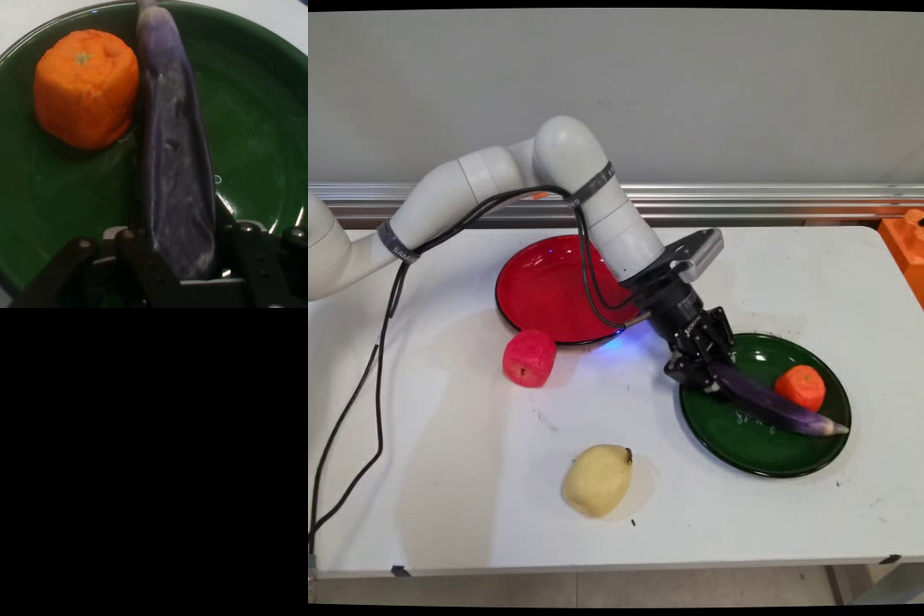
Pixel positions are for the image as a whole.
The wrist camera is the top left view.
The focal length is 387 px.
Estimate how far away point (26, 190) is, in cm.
22.7
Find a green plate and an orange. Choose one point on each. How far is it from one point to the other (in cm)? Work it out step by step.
Green plate: at (26, 192), depth ≈ 22.7 cm
Orange: at (85, 86), depth ≈ 21.0 cm
Gap in the image plane ≈ 6.9 cm
Depth gap = 22.7 − 21.0 = 1.7 cm
Straight-line distance = √(gap in the image plane² + depth gap²) = √(6.9² + 1.7²) = 7.1 cm
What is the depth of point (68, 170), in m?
0.238
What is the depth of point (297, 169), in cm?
24.1
